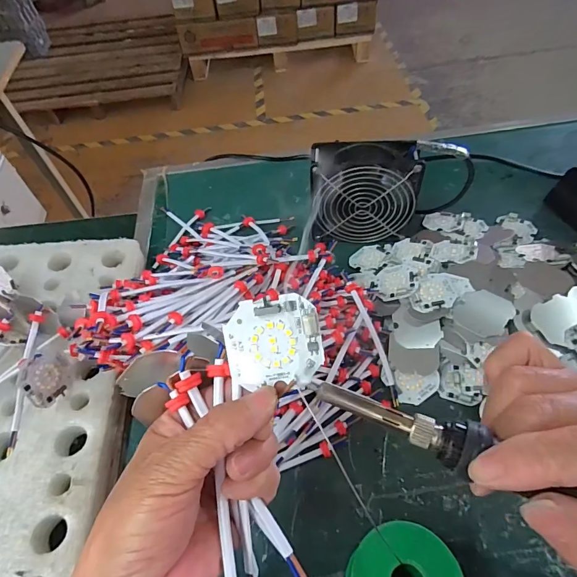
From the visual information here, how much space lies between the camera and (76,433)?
0.356 metres

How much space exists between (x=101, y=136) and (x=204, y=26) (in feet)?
2.510

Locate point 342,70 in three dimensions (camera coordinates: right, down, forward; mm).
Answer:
(304, -1225, 2231)

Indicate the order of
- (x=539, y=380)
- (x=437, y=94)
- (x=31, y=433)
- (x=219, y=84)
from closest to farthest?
(x=539, y=380) → (x=31, y=433) → (x=437, y=94) → (x=219, y=84)

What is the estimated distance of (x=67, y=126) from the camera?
2077mm

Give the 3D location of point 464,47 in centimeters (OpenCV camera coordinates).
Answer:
(96.4, -131.5, 216.8)

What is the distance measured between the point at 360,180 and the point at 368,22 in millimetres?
2062

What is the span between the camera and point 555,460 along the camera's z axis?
132 millimetres

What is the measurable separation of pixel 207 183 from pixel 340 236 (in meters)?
0.231

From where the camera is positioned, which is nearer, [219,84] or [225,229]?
[225,229]

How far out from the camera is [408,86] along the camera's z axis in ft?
6.789

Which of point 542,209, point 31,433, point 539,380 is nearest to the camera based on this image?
point 539,380

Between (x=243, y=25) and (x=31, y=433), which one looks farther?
(x=243, y=25)

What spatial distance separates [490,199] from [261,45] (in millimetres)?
2062

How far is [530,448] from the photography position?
0.138m

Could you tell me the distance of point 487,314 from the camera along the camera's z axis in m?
0.382

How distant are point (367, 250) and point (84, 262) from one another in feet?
1.114

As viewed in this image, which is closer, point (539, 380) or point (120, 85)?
point (539, 380)

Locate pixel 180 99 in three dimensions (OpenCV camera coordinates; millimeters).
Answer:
(-575, -1010, 2116)

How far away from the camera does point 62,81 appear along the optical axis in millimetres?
2193

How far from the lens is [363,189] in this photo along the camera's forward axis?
0.441 metres

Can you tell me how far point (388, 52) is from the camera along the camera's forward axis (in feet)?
7.119

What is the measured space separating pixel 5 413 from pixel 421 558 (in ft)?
1.219
